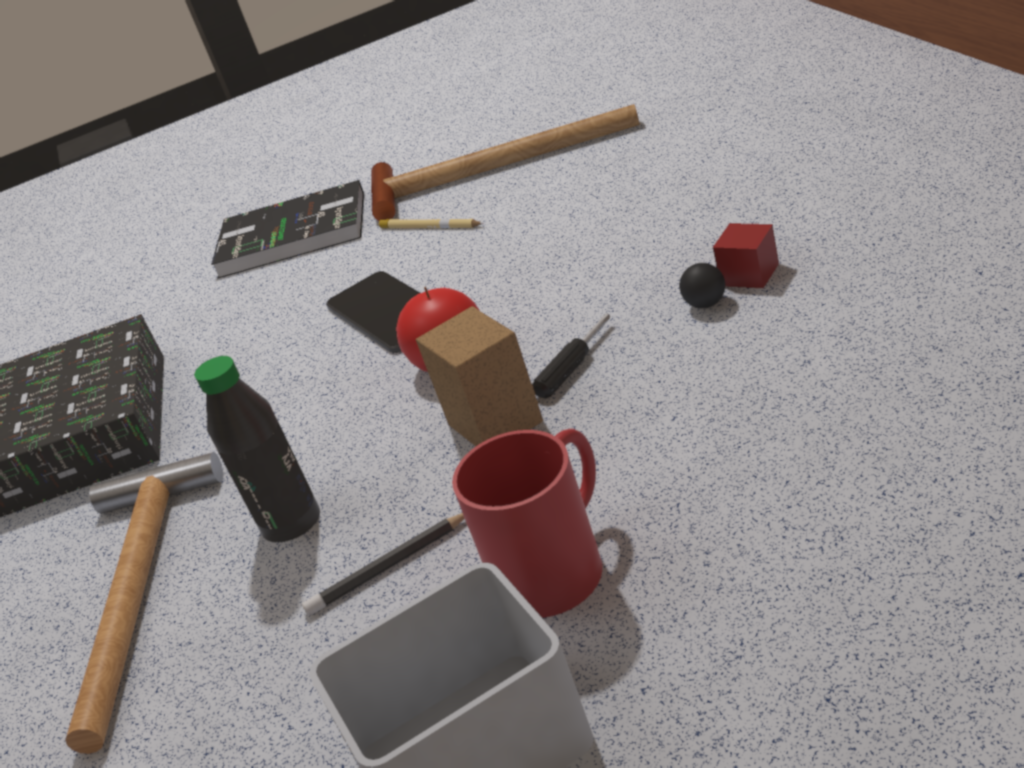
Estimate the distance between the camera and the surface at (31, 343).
Approximately 136 cm.
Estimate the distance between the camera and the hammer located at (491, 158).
Approximately 138 cm.
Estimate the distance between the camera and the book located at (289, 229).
Approximately 137 cm.
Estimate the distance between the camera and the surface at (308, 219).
Approximately 138 cm.
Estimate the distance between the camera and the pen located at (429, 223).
Approximately 131 cm.
